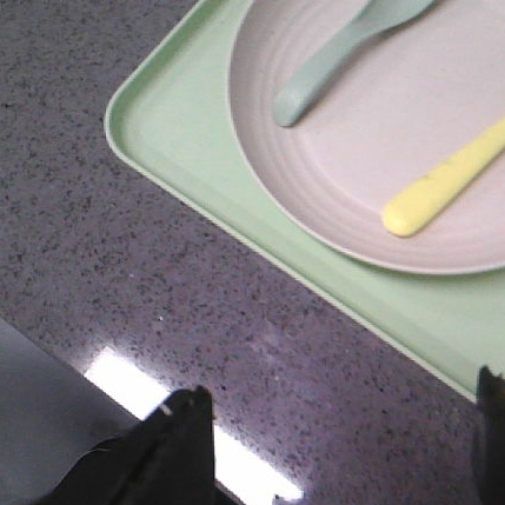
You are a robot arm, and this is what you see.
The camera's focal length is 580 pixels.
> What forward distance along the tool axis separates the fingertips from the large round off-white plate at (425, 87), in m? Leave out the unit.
0.261
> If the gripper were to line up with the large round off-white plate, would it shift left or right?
right
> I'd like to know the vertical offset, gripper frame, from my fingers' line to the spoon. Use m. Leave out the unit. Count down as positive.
-0.079
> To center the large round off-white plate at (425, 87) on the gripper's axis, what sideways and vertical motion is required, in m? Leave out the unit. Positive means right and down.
(0.052, -0.051)
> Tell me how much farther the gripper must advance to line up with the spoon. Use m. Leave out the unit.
0.268
